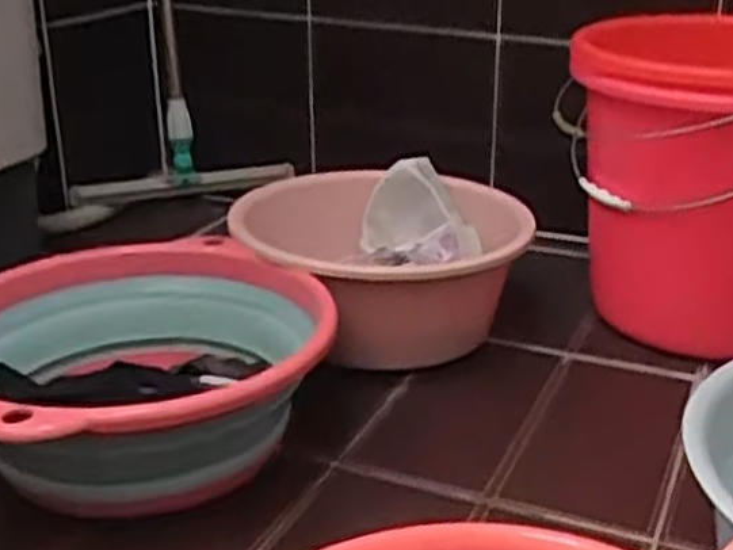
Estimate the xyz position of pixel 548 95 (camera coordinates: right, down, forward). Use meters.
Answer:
(0.278, -0.275, 1.498)

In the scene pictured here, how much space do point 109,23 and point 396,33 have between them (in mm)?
429

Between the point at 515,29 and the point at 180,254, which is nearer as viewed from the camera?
the point at 180,254

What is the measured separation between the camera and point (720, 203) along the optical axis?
0.976m

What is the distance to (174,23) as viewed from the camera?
1628mm

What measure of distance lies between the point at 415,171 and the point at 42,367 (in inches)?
19.51

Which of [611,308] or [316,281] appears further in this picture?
[611,308]

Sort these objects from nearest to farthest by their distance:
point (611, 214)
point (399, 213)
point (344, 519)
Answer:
point (344, 519)
point (611, 214)
point (399, 213)

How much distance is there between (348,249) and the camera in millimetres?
1298

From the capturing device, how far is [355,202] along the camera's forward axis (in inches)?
50.19

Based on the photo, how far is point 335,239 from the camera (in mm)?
1268

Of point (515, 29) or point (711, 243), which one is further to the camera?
point (515, 29)

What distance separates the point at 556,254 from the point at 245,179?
524mm

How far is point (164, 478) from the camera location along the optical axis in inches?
32.85

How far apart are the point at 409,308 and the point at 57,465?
383 mm

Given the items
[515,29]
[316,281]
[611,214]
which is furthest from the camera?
[515,29]

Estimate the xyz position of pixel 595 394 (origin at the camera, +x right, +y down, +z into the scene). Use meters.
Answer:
(0.243, 0.128, 1.040)

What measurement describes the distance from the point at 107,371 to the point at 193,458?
0.267m

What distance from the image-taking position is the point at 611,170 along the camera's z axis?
103.4 cm

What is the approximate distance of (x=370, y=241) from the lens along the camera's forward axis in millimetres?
1235

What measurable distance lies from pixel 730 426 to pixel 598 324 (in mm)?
346

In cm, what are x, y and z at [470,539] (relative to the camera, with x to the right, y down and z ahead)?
(6.8, 17.2, 64.3)

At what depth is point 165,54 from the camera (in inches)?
69.00
